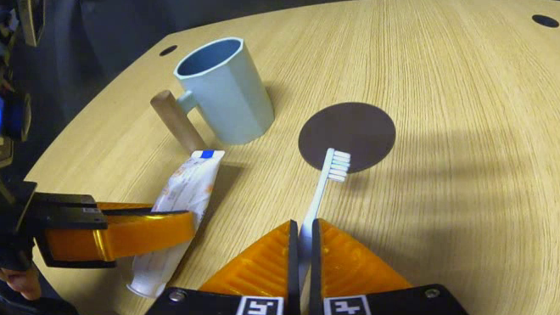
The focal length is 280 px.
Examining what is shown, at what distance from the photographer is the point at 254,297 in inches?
3.10

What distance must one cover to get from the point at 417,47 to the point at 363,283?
322mm

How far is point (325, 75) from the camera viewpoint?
1.004 ft

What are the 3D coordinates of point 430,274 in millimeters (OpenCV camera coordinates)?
(91, 90, 137)

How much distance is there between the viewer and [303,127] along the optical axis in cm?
25.9

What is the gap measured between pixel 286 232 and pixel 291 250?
1.9cm

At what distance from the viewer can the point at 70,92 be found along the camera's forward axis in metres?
0.710

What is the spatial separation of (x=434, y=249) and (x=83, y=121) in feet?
2.200

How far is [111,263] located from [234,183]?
0.138 m

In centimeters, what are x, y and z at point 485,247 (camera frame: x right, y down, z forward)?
(13.0, 7.7, 13.0)

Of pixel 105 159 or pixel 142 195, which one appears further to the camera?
pixel 105 159

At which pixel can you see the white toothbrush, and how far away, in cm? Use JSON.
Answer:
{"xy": [323, 185], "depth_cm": 15.9}

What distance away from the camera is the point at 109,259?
0.132 meters

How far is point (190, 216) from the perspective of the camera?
0.197 meters

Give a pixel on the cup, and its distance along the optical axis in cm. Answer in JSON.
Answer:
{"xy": [224, 89], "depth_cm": 22.3}

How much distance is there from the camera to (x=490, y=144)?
17.2 centimetres

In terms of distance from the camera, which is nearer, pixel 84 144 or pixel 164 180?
pixel 164 180

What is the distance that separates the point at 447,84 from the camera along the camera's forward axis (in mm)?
229

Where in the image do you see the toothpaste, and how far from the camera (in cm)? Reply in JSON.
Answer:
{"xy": [183, 194], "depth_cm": 20.9}
